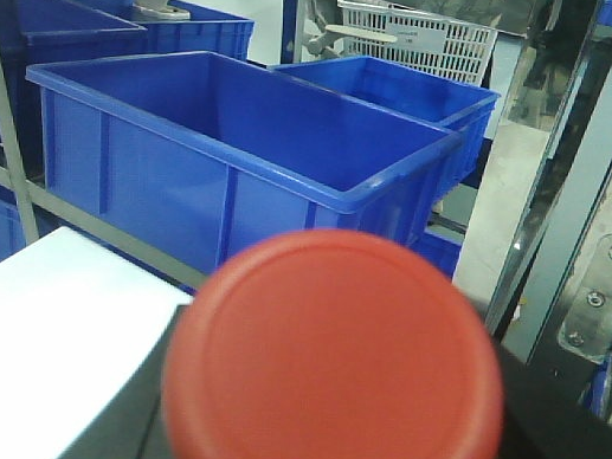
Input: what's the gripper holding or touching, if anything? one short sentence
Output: there's a smooth, rounded red thing right up close at the bottom of the view, but it's not clear if the gripper is holding it.
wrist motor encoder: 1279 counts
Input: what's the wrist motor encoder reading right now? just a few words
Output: 1279 counts
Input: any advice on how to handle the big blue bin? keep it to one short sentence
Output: grip it firmly by the rim and keep it level so nothing inside tips out.
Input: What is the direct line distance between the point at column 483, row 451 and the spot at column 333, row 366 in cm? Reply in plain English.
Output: About 2.0 cm, straight-line.
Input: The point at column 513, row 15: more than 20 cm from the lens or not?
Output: yes
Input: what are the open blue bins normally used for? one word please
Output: storage
